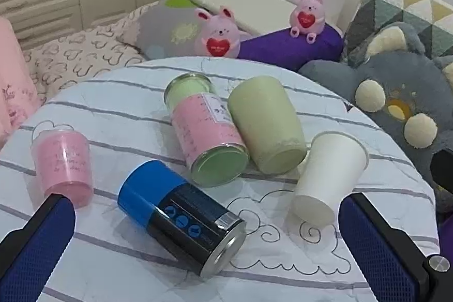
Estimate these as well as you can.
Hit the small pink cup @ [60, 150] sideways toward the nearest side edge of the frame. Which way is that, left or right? left
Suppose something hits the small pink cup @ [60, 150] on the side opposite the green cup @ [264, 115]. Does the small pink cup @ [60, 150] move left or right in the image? right
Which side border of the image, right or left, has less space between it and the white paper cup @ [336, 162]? right
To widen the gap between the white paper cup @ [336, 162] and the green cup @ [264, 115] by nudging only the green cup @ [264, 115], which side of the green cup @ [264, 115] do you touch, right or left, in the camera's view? right
